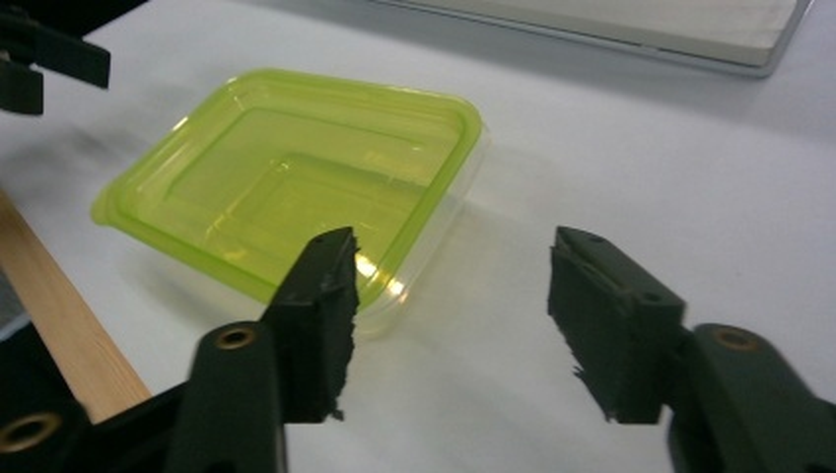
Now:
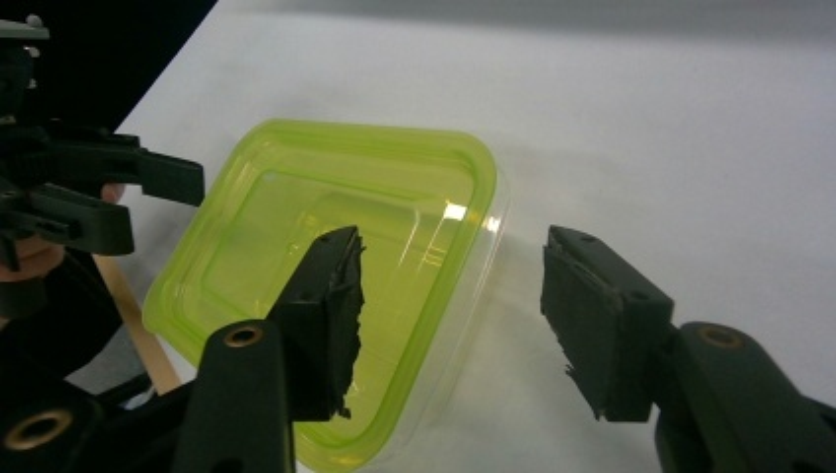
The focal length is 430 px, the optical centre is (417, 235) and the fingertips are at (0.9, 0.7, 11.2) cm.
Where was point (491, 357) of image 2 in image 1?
[442, 287]
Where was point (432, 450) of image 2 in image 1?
[386, 360]
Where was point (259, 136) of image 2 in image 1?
[251, 78]
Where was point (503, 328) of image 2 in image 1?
[454, 265]
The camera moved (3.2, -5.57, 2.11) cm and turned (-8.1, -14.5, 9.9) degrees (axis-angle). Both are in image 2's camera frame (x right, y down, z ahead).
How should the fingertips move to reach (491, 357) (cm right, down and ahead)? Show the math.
Same point in image 1: (442, 287)
Lens distortion: small
With the camera's turn undone = (442, 287) rotated by (8.1, 14.5, -9.9) degrees = (558, 212)
Shift in y = 212 - 357 = -145 px
Pixels from centre = 212 - 235 = -23 px
Depth = (focal length * move down - pixels from centre * move ahead) / shift = (430 * (-5.57) - (-23) * 2.11) / (-145) = (-2395.1 - (-48.53)) / (-145) = -2346.57 / (-145) = 16.2 cm
Right of the camera = (x - centre x) * depth / focal length = (491 - 417) * 16.2 / 430 = 2.8 cm
Down from the camera = (y - centre y) * depth / focal length = (357 - 235) * 16.2 / 430 = 4.6 cm
Offset = (right, down, depth) - fingertips = (2.8, 4.6, 16.2) - (0.9, 0.7, 11.2) = (1.9, 3.9, 5.0) cm
Between the fingers? no
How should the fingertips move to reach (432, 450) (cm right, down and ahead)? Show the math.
Same point in image 1: (386, 360)
Lens distortion: small
With the camera's turn undone = (386, 360) rotated by (8.1, 14.5, -9.9) degrees = (511, 292)
Shift in y = 292 - 450 = -158 px
Pixels from centre = 292 - 235 = 57 px
Depth = (focal length * move down - pixels from centre * move ahead) / shift = (430 * (-5.57) - 57 * 2.11) / (-158) = (-2395.1 - 120.27) / (-158) = -2515.37 / (-158) = 15.9 cm
Right of the camera = (x - centre x) * depth / focal length = (432 - 417) * 15.9 / 430 = 0.6 cm
Down from the camera = (y - centre y) * depth / focal length = (450 - 235) * 15.9 / 430 = 8.0 cm
Offset = (right, down, depth) - fingertips = (0.6, 8.0, 15.9) - (0.9, 0.7, 11.2) = (-0.3, 7.3, 4.7) cm
Between the fingers? no
